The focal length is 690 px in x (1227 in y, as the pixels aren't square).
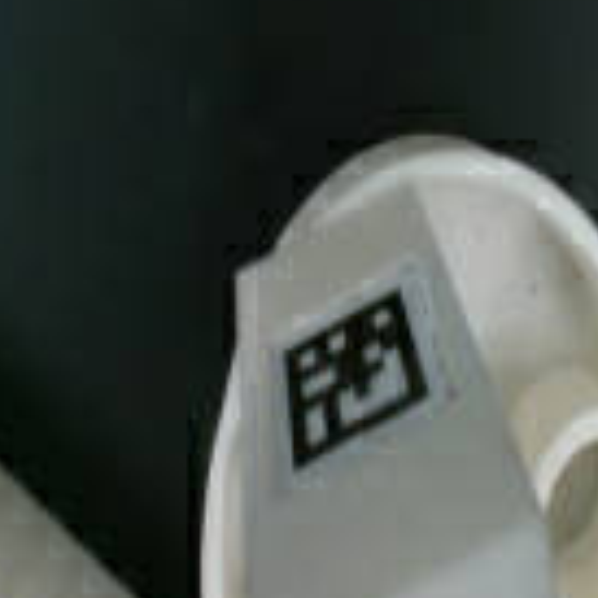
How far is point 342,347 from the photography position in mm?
109

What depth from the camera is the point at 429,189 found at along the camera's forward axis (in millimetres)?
155

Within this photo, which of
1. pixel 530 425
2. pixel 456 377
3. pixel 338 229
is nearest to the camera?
pixel 456 377

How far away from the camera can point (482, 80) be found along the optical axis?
16.1cm

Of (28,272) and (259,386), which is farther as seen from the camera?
(28,272)

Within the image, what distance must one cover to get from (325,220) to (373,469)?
5.3cm

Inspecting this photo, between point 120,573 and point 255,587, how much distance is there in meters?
0.100

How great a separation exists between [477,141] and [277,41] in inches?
1.93

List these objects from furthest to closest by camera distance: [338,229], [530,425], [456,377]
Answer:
[530,425] > [338,229] > [456,377]

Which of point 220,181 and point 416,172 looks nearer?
point 416,172

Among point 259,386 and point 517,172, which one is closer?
point 259,386

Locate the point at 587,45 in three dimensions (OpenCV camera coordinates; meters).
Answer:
(0.067, -0.033, 0.159)

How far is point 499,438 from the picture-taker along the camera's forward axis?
84 millimetres

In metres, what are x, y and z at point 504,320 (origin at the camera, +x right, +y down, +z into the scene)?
(0.048, 0.003, 0.160)

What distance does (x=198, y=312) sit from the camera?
16.7cm

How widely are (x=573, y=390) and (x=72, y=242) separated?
0.389 ft

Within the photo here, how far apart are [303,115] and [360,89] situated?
0.014 meters

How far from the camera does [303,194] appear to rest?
0.164 m

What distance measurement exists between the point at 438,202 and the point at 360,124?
21mm

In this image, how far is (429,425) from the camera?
9.0 cm

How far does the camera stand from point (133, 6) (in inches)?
6.31

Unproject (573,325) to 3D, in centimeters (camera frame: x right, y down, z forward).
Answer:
(6.5, 0.3, 16.1)

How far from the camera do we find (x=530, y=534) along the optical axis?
0.075m
